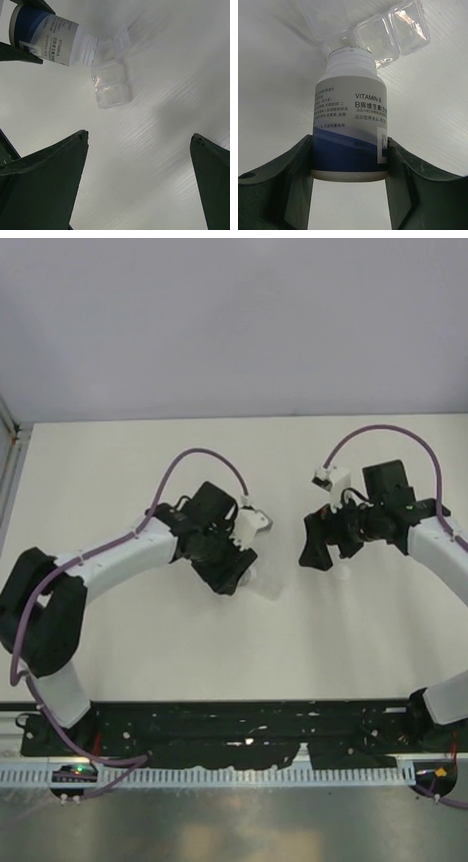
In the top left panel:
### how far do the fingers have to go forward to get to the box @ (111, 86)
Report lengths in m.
0.116 m

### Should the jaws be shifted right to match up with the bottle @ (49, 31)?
no

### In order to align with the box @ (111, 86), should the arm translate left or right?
left

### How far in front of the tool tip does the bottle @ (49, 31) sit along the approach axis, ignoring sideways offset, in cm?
10.7 cm

